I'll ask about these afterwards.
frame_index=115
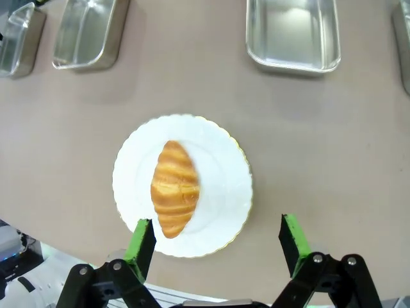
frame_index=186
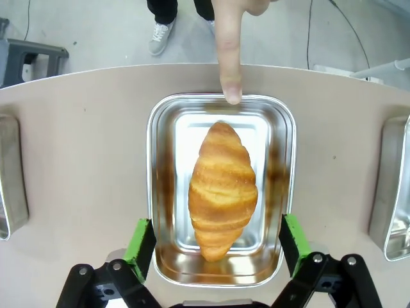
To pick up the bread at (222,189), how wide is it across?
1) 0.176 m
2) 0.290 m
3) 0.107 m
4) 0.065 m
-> 4)
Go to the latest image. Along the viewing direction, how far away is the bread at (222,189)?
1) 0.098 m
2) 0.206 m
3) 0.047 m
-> 2)
